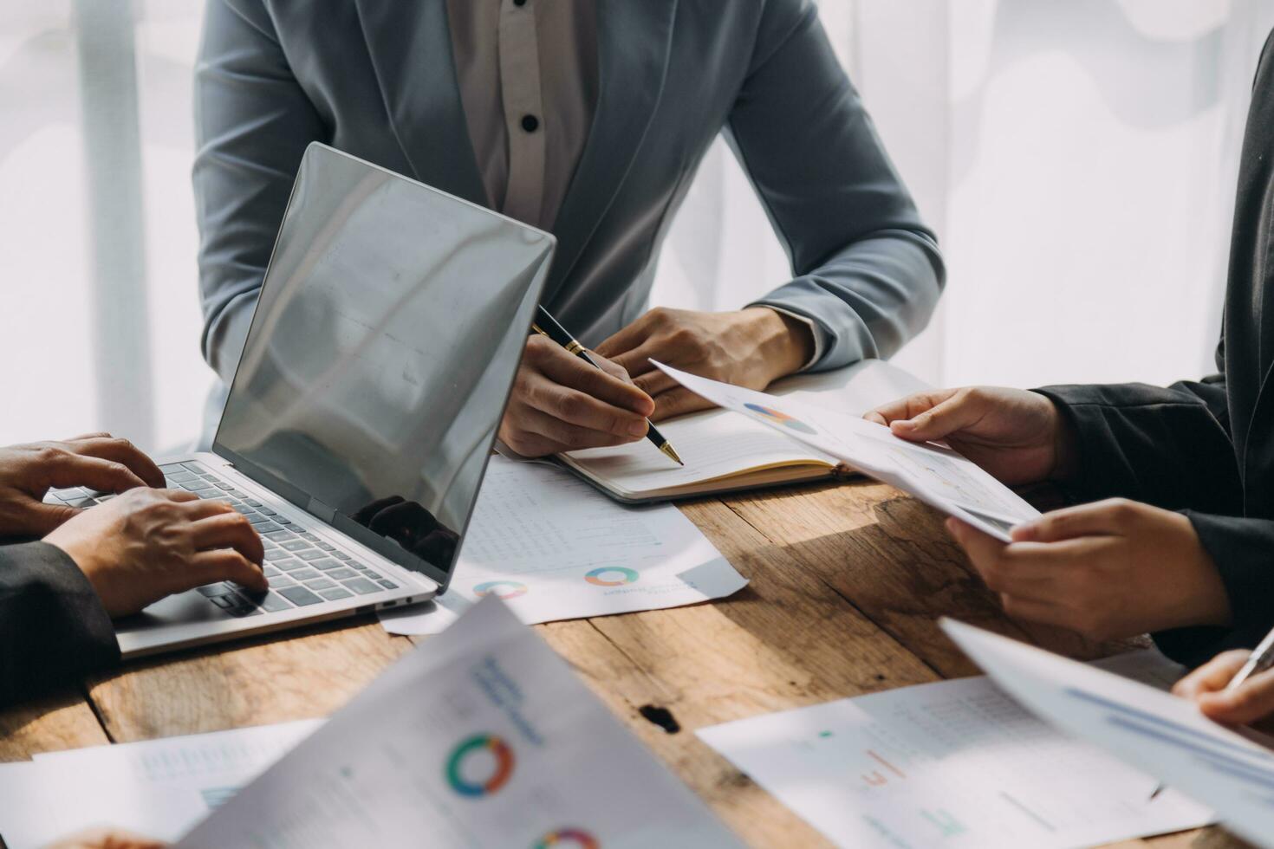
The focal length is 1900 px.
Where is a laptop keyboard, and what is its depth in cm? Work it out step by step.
Pixel: (282, 541)
Opposite edges: (50, 490), (396, 587)
Apparent span = sqrt((396 - 50)^2 + (587 - 490)^2) = 359 px
True span: about 22.1 cm
Distance from the camera = focal length * true span / apparent span = 1900 * 22.1 / 359 = 117.0 cm
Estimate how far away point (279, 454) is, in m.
1.26
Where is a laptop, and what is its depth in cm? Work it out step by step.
Pixel: (358, 404)
Opposite edges: (251, 632), (450, 197)
Apparent span = sqrt((450 - 251)^2 + (632 - 197)^2) = 478 px
True span: about 30.1 cm
Distance from the camera = focal length * true span / apparent span = 1900 * 30.1 / 478 = 119.6 cm
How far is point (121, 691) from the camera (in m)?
1.04
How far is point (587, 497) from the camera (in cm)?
130.1
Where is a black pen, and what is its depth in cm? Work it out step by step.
Pixel: (580, 352)
Opposite edges: (536, 308), (683, 465)
Apparent span = sqrt((683 - 536)^2 + (465 - 308)^2) = 215 px
True span: about 15.9 cm
Distance from the camera = focal length * true span / apparent span = 1900 * 15.9 / 215 = 140.5 cm
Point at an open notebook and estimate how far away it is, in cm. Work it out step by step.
Pixel: (737, 442)
Opposite edges: (590, 482), (926, 383)
Apparent span = sqrt((926 - 590)^2 + (482 - 383)^2) = 350 px
True span: about 24.8 cm
Distance from the camera = focal length * true span / apparent span = 1900 * 24.8 / 350 = 134.6 cm
